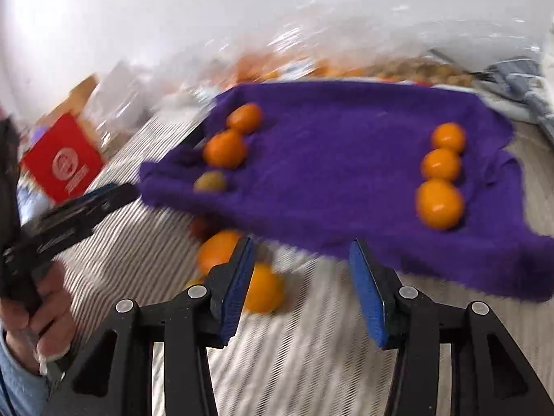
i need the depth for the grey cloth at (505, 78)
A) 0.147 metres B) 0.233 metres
B) 0.233 metres

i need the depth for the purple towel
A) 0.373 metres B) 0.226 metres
B) 0.226 metres

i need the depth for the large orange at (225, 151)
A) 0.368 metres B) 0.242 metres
B) 0.242 metres

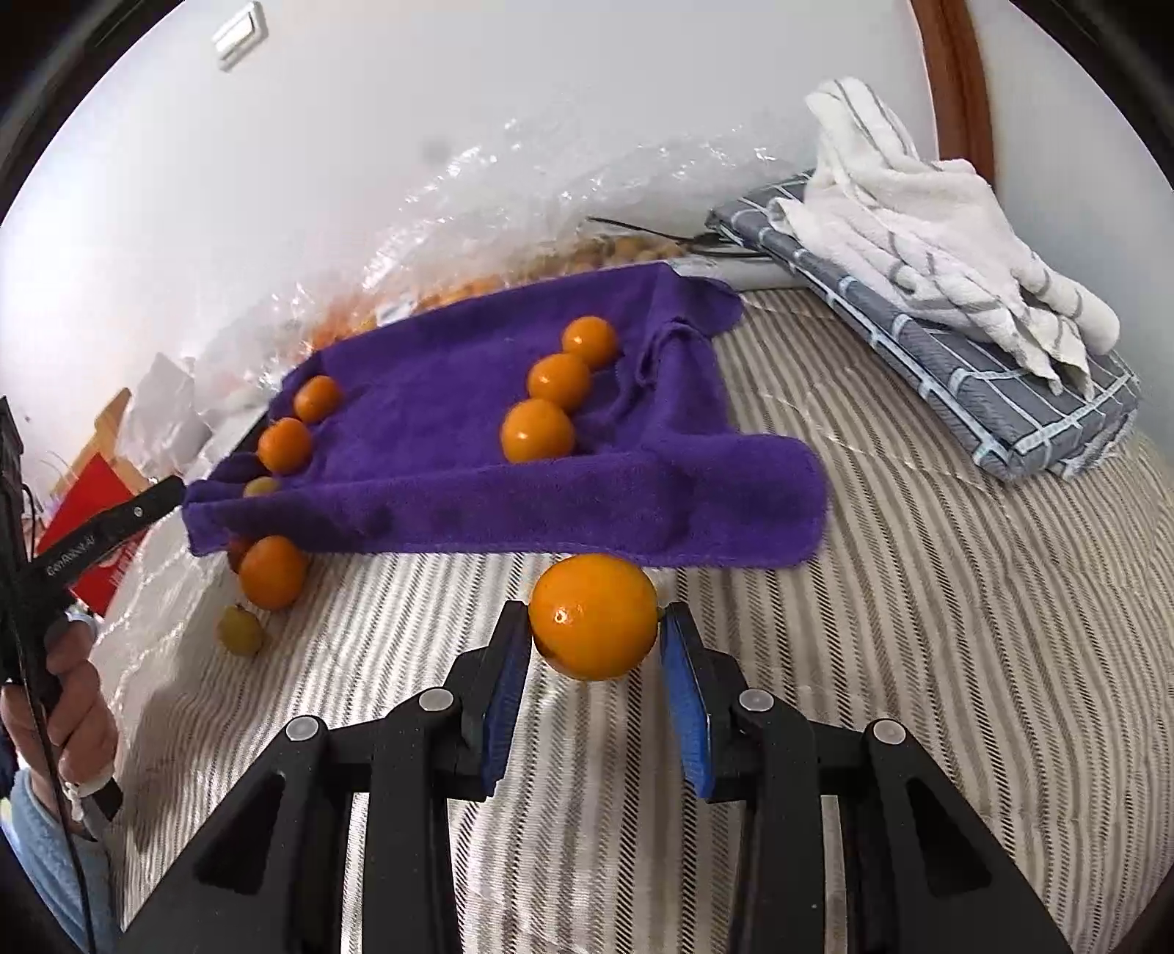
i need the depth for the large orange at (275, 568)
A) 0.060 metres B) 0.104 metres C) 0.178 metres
C) 0.178 metres

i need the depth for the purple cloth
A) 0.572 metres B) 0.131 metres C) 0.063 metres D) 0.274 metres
D) 0.274 metres

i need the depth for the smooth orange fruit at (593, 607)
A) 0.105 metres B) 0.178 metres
A) 0.105 metres

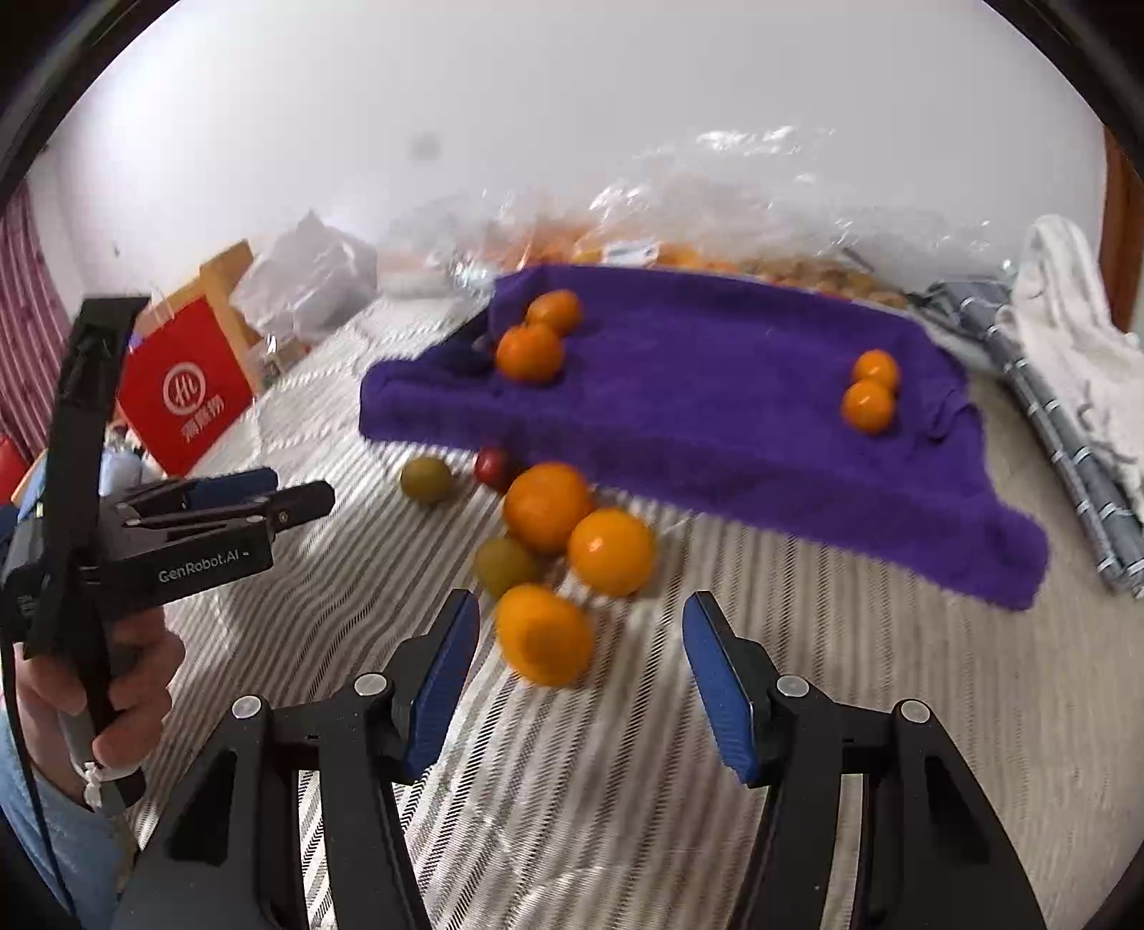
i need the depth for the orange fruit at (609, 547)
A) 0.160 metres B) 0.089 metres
A) 0.160 metres

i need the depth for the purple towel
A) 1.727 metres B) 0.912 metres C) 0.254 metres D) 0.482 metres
C) 0.254 metres

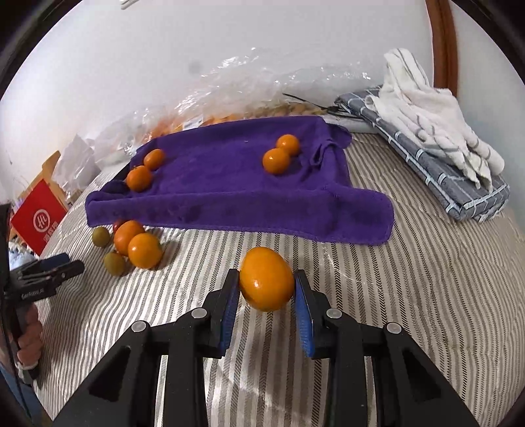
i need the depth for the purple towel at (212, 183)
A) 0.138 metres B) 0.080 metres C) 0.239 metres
C) 0.239 metres

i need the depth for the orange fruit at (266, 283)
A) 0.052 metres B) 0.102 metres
B) 0.102 metres

